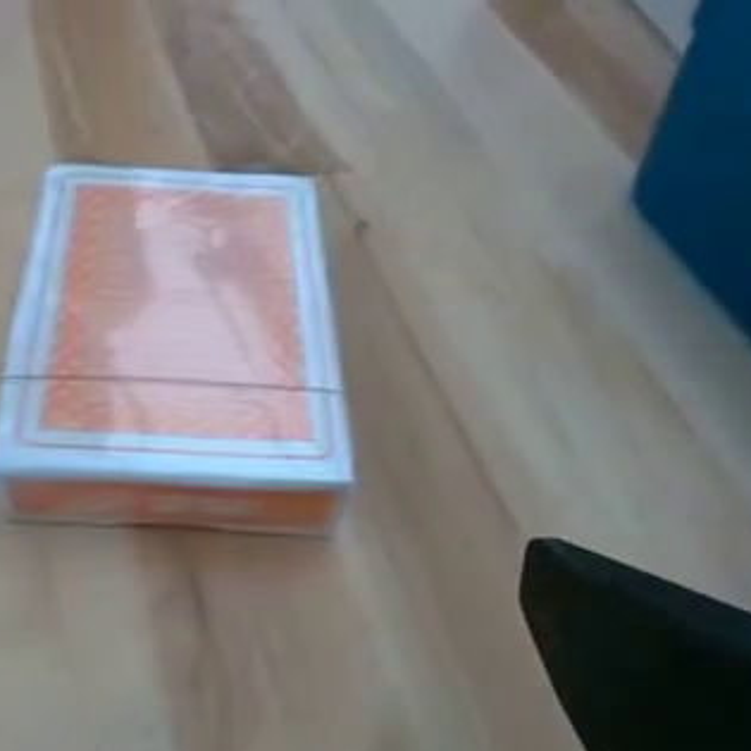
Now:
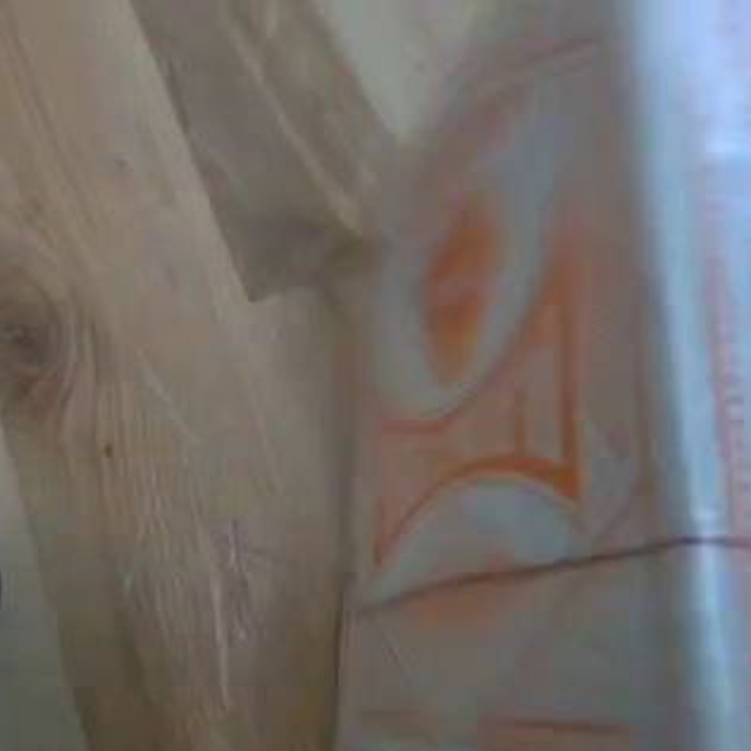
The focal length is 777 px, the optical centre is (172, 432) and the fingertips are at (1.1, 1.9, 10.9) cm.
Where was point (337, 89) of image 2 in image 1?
[284, 105]
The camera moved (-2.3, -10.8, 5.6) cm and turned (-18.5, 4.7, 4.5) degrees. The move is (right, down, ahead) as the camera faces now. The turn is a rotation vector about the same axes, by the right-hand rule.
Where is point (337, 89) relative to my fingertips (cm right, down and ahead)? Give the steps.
Same point in image 1: (284, 105)
Lens distortion: small
Corrected for the turn = (284, 105) rotated by (18.5, -4.7, -4.5) degrees = (194, -254)
Disparity in y = -254 - 89 = -343 px
Pixels from centre = -254 - 432 = -686 px
Depth = (focal length · move down - pixels from centre · move ahead) / disparity = (777 · (-10.8) - (-686) · 5.6) / (-343) = (-8391.6 - (-3841.6)) / (-343) = -4550 / (-343) = 13.3 cm
Right of the camera = (x - centre x) · depth / focal length = (337 - 172) · 13.3 / 777 = 2.8 cm
Down from the camera = (y - centre y) · depth / focal length = (89 - 432) · 13.3 / 777 = -5.9 cm
Offset = (right, down, depth) - fingertips = (2.8, -5.9, 13.3) - (1.1, 1.9, 10.9) = (1.7, -7.8, 2.4) cm
If I closed now, would that point be between the fingertips? no
